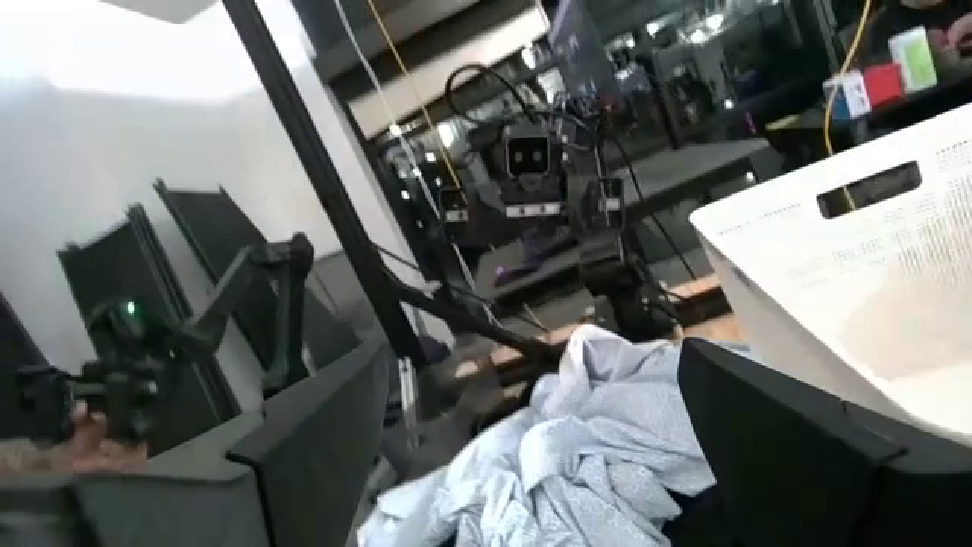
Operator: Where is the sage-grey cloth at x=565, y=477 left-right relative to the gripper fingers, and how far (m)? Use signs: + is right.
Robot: +0.047
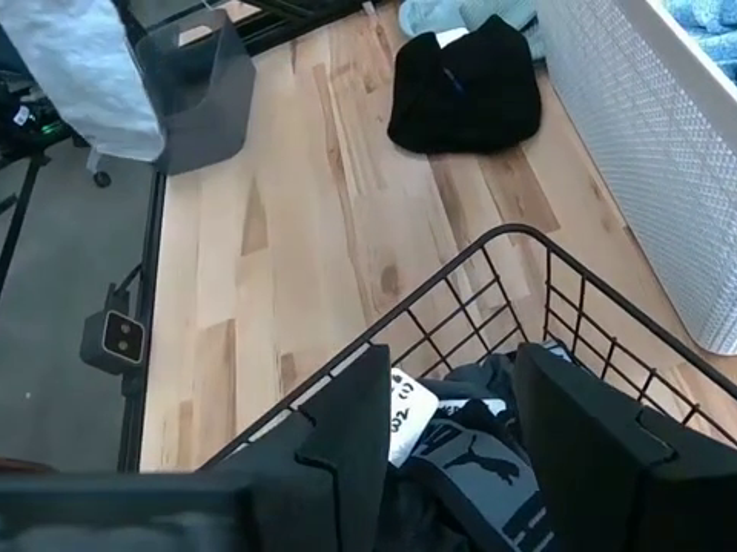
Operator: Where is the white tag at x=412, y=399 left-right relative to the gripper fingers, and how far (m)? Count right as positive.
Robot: -0.012
